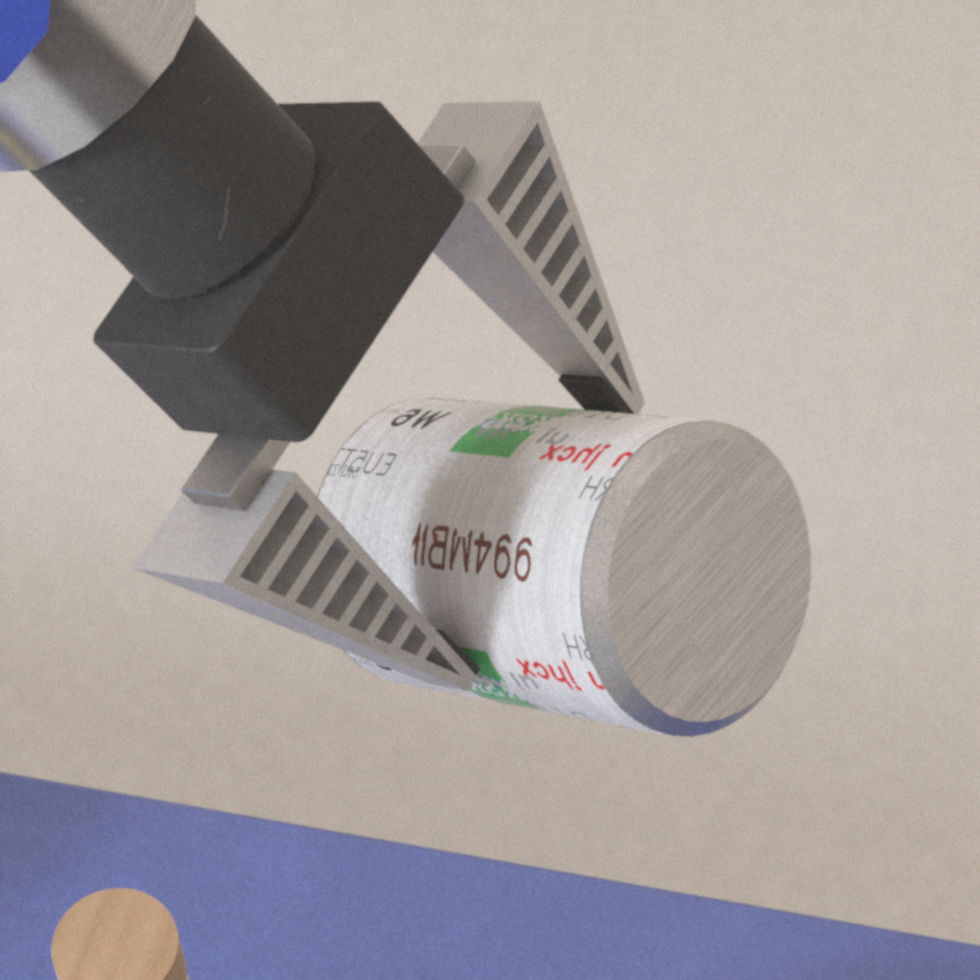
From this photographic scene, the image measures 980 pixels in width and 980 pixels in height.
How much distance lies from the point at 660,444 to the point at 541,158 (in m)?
0.075

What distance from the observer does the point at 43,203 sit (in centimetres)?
235.9

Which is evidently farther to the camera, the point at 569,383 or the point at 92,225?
the point at 569,383

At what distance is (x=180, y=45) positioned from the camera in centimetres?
68.2

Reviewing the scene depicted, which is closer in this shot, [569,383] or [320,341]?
[320,341]

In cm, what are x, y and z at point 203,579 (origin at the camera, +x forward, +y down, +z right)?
(71.2, 2.0, -6.3)

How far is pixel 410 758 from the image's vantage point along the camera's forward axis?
6.838 feet

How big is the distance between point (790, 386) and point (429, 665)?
4.927 ft

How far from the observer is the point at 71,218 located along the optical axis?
7.710ft

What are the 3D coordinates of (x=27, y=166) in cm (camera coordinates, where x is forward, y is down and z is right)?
(68.0, -6.8, -9.7)

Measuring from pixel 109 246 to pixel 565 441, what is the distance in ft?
0.398

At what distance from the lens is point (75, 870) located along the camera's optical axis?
1.035 meters

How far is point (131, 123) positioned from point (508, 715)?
1442 mm

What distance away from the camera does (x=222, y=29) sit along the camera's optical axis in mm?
2449

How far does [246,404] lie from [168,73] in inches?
3.00

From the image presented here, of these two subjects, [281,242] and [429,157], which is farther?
[429,157]

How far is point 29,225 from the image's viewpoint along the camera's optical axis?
7.702 feet

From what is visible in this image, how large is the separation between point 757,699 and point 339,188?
0.160 metres

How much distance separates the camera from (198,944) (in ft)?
3.343

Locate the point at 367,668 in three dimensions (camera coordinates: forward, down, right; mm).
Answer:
(820, 45, -31)

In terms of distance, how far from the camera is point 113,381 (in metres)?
2.265
